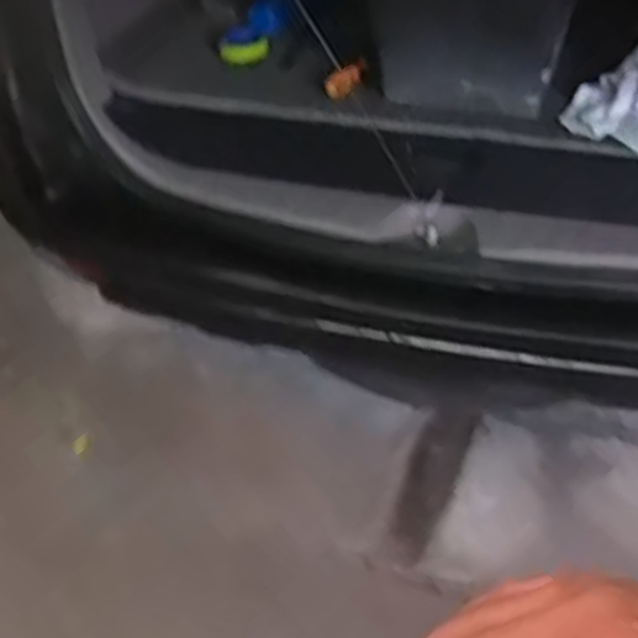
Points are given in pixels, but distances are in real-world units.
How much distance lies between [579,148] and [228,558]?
3.171ft

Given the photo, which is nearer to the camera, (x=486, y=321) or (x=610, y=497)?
(x=486, y=321)

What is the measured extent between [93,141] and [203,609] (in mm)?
844

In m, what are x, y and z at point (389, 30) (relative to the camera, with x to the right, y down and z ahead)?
(0.101, -0.413, 1.328)

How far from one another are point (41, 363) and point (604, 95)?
62.88 inches

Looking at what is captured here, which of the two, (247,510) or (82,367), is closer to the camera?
(247,510)

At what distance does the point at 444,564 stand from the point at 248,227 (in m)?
0.759

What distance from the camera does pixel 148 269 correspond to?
1535 mm

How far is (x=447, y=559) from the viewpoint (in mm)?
1781

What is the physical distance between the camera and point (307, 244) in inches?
56.92

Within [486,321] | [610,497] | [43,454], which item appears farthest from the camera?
[43,454]

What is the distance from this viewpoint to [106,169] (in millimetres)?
1503

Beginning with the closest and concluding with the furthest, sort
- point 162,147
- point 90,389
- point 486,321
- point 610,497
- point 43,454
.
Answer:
point 486,321 → point 162,147 → point 610,497 → point 43,454 → point 90,389

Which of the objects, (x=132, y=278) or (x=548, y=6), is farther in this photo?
(x=132, y=278)

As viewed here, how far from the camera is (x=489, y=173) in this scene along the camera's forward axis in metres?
1.344

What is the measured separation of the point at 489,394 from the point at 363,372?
205 millimetres

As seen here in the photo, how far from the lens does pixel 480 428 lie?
1.943 m

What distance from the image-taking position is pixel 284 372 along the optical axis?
1.930 metres

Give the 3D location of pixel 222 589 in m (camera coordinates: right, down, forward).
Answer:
(-0.175, 0.490, 1.725)

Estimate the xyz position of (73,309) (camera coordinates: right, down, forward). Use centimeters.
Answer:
(-62.7, -2.6, 241.0)

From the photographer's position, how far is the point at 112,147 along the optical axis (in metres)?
1.490

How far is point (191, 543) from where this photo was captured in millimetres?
1742

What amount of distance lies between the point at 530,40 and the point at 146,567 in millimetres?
1112
